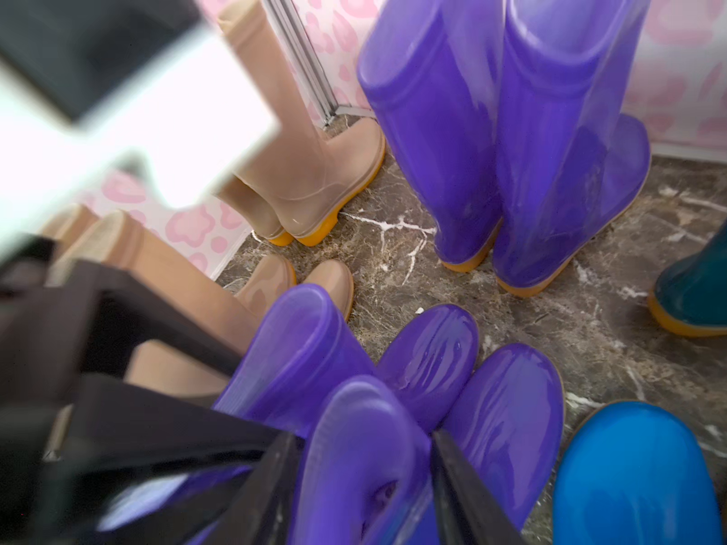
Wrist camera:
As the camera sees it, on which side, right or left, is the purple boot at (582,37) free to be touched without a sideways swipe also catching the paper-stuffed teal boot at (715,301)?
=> left
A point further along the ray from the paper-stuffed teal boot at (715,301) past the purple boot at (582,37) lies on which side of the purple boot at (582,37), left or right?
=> left
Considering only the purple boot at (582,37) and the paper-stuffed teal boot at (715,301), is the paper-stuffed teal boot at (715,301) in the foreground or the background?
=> the background
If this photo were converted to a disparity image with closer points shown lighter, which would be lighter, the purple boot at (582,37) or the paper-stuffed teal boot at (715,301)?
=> the purple boot
